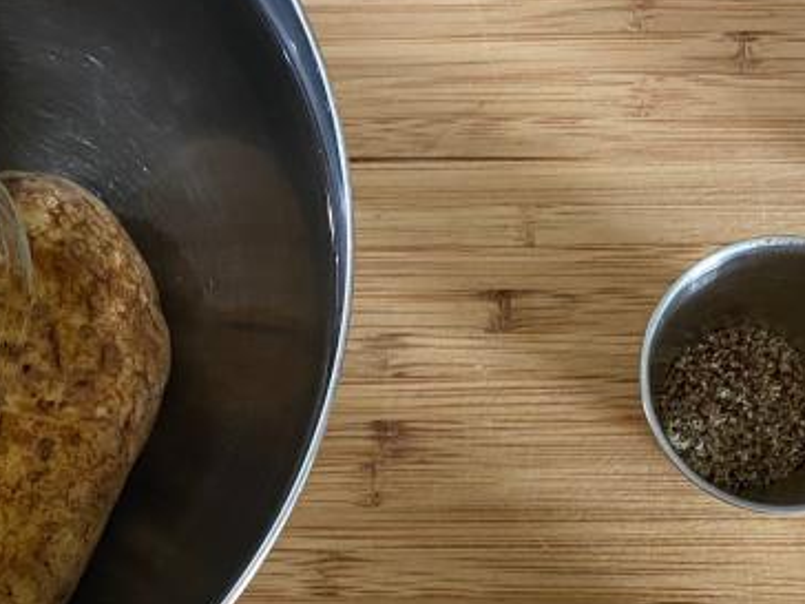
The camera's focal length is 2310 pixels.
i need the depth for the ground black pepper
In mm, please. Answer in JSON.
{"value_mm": 526}
